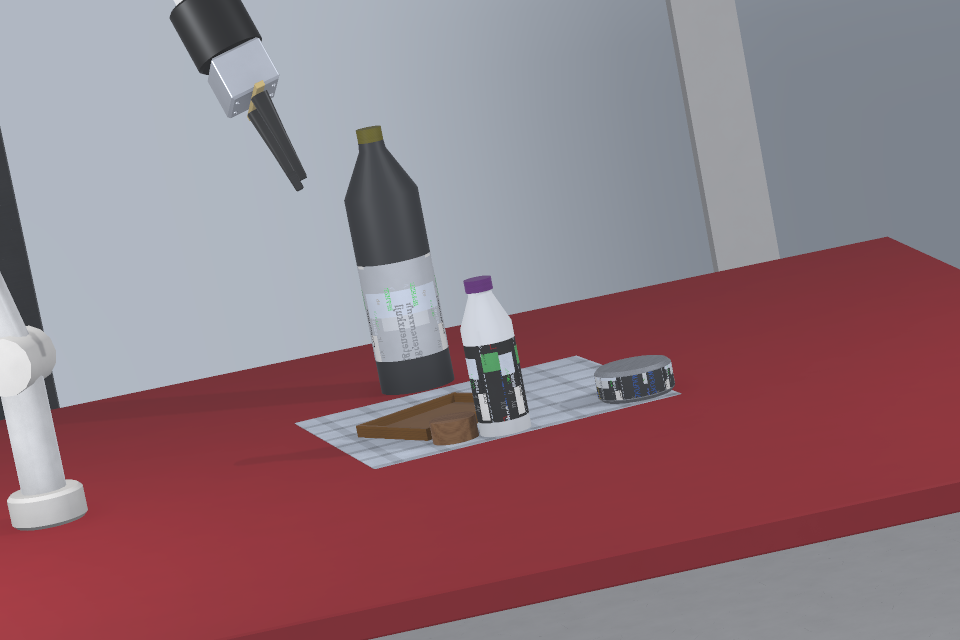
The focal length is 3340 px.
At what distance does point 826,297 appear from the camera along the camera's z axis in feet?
13.188

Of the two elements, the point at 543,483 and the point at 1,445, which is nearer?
the point at 543,483

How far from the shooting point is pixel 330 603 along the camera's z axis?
295.9 centimetres

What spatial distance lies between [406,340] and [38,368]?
53.9cm

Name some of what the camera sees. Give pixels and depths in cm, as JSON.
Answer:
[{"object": "can", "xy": [634, 379], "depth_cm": 359.2}]

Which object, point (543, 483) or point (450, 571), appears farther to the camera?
point (543, 483)

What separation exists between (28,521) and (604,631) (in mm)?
2710

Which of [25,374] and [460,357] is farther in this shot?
[460,357]

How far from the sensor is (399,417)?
3.731 metres

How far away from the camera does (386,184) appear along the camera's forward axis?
3.877m

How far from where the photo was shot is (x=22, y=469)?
3.537 m

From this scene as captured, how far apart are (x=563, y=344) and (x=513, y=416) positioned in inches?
19.61

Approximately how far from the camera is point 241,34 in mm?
3402

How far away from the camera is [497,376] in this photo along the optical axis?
3.544 m

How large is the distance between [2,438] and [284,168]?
85.6 centimetres

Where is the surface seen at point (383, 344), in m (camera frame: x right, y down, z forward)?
(-0.113, 0.029, 3.910)

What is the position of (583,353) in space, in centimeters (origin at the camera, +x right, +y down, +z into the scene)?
(12.3, 4.0, 395.5)

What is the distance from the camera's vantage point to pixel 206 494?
3546mm
